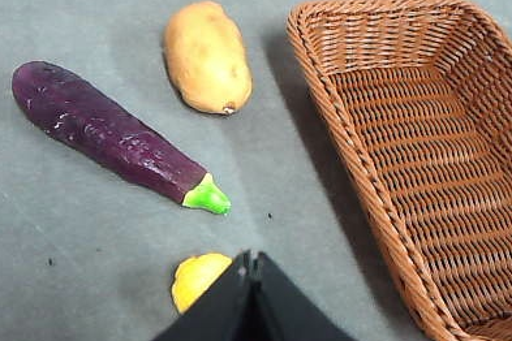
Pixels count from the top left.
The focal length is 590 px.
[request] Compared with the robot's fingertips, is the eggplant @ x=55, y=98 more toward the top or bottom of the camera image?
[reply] top
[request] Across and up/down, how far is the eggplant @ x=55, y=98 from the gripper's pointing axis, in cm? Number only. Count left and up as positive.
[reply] [13.0, -3.2]
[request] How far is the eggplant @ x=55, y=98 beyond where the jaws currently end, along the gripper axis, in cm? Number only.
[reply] 26.3
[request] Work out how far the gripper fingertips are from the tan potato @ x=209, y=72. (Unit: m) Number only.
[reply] 0.306
